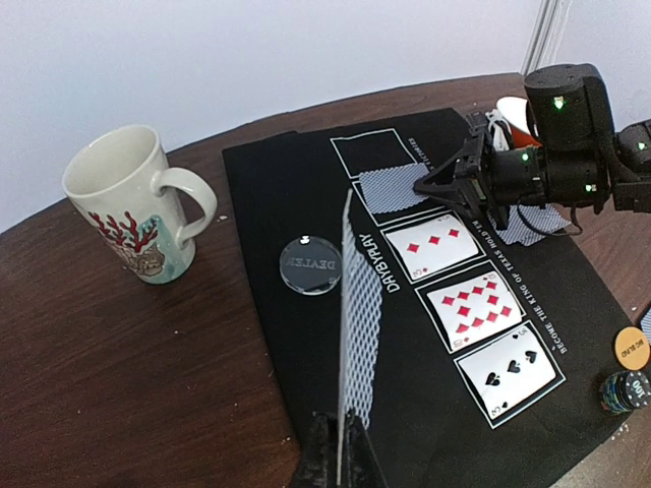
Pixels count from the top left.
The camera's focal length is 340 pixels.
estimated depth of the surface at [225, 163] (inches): 16.0
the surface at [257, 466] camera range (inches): 8.8
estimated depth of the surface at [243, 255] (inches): 13.1
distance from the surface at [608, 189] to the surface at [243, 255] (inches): 14.2
